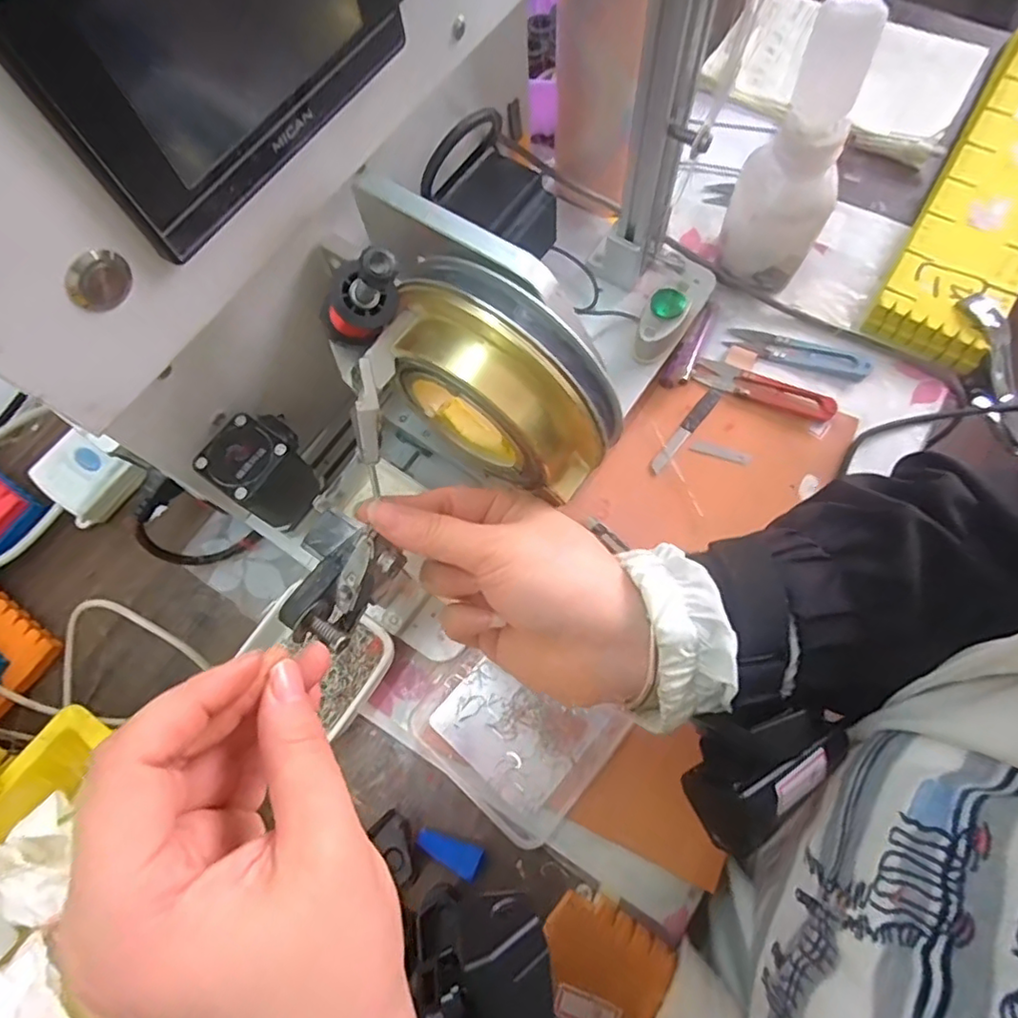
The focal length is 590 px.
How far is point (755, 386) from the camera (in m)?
0.419
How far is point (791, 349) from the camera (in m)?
0.432
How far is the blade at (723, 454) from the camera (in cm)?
41.8
